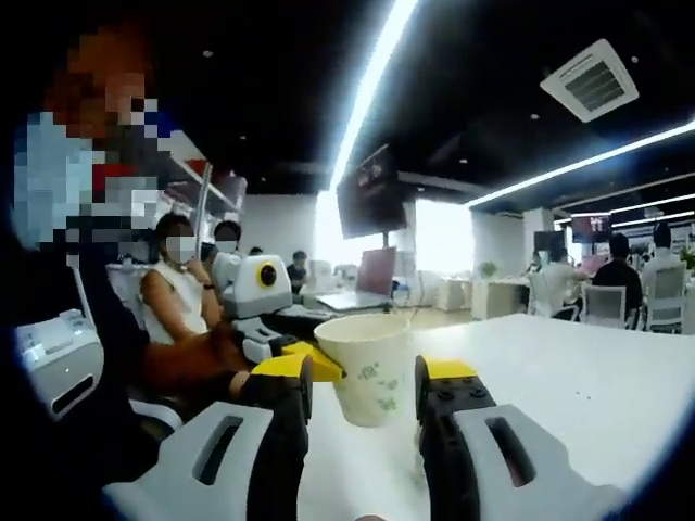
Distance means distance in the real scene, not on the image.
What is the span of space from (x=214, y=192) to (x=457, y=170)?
4100 mm

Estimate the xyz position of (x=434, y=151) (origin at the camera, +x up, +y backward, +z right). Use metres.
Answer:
(1.658, -3.392, 1.214)

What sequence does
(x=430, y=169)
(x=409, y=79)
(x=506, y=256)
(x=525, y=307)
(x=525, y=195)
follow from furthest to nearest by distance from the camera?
(x=506, y=256) > (x=525, y=195) > (x=430, y=169) > (x=525, y=307) > (x=409, y=79)

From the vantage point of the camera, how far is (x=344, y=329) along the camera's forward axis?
0.18 metres

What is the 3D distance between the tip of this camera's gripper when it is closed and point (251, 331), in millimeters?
125

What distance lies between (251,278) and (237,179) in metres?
3.46

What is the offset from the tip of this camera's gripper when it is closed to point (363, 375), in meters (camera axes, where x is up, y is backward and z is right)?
(-0.025, -0.008, -0.010)

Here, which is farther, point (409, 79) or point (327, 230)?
point (327, 230)

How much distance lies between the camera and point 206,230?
6.717 feet

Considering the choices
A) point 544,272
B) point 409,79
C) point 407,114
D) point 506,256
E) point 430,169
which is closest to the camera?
point 544,272

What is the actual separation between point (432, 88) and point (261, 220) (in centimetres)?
426.7

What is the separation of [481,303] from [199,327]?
4.04m

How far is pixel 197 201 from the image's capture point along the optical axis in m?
2.07

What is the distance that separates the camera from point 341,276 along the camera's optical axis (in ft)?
8.53

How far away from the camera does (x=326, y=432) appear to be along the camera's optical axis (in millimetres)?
282

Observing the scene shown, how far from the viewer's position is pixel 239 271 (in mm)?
213

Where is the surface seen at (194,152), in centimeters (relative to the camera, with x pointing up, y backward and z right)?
(145.0, -246.7, -240.3)

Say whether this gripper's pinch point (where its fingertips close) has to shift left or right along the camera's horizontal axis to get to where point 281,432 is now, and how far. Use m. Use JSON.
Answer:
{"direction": "left", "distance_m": 0.036}

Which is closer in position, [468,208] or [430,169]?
[430,169]

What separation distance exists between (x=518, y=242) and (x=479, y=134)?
15.815 feet

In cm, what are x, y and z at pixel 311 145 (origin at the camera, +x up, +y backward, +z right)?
(164.4, -323.6, -76.6)

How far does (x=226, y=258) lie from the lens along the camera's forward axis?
0.738ft

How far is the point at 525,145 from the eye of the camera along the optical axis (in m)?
2.58

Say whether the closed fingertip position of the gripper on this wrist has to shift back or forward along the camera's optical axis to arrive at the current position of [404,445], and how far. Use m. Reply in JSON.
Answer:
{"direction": "forward", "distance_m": 0.120}

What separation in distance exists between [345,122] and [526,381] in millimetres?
3110

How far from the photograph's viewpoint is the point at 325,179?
174.13 inches

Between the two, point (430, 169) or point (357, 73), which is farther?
point (430, 169)
